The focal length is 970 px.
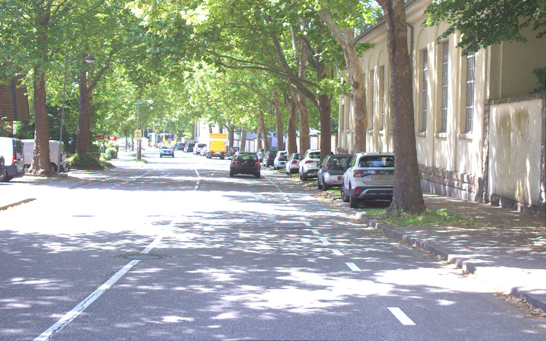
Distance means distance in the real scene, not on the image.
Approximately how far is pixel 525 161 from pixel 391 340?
1758cm

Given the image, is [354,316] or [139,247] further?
[139,247]

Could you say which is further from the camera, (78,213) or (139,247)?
(78,213)

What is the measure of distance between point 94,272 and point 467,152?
2165 cm

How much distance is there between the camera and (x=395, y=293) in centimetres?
1066

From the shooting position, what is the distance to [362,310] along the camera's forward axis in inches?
372

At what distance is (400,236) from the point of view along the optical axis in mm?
17939

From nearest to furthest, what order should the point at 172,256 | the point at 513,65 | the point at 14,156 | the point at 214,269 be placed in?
the point at 214,269
the point at 172,256
the point at 513,65
the point at 14,156

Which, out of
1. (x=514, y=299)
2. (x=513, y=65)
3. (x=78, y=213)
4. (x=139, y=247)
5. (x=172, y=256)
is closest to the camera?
(x=514, y=299)

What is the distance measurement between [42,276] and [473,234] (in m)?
8.32

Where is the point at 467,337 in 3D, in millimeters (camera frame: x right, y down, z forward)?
(1634, 1407, 8112)

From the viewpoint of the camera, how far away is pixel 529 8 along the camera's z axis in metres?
24.3

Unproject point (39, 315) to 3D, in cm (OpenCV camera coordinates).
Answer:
(-210, 134, 885)

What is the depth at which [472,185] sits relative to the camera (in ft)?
99.7

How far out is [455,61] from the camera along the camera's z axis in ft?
113

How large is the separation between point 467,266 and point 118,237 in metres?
6.41

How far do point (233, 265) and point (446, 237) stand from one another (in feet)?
16.7

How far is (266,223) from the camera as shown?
2052 cm

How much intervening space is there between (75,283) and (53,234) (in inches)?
251

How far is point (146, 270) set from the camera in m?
12.2

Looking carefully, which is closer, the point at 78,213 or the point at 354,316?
the point at 354,316

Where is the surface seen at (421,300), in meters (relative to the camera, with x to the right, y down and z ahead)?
(1.56, 1.38, 10.13)

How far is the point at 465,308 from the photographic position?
9751mm
